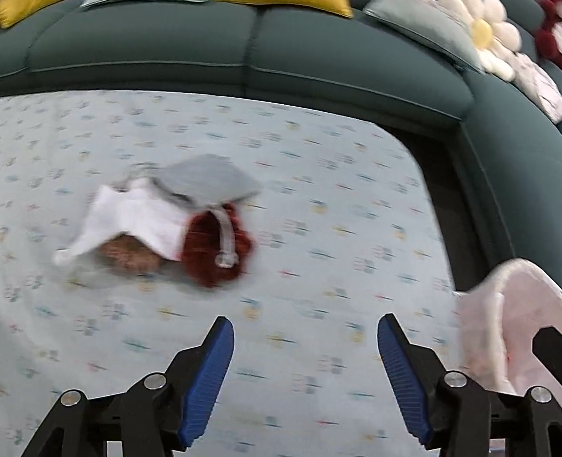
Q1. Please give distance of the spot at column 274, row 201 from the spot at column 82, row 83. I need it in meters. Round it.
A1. Around 0.77 metres.

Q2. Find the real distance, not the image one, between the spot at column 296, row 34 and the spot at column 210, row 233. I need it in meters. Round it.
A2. Around 0.69 metres.

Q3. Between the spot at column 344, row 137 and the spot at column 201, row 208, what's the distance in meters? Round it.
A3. Around 0.24 metres.

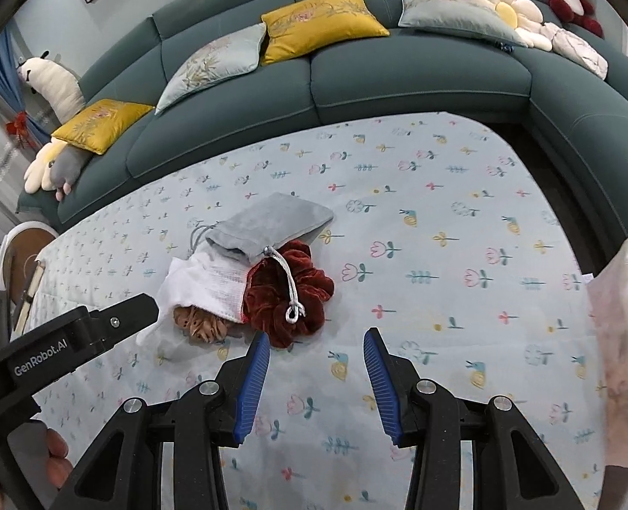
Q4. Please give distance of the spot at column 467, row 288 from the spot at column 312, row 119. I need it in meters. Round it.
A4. Around 0.66 metres.

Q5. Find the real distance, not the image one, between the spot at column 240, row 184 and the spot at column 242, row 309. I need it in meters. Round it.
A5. Around 0.18 metres.

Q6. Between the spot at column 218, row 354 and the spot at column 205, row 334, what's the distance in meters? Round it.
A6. Around 0.02 metres.

